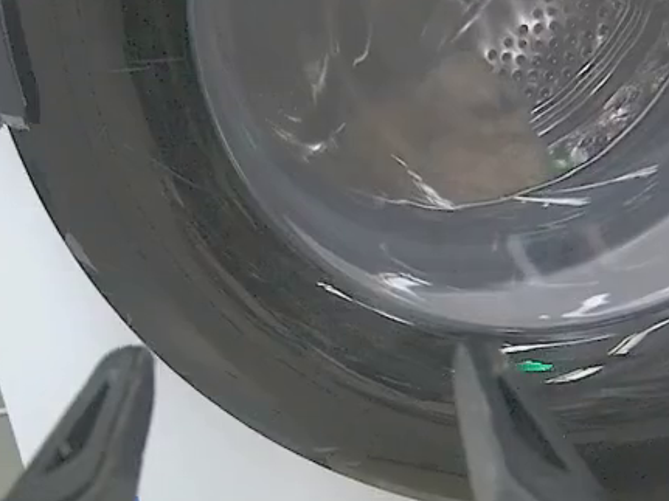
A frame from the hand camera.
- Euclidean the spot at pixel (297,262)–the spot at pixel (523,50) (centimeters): 17.3
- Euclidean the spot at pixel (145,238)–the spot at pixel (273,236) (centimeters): 7.3
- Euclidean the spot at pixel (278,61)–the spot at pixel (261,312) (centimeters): 13.9
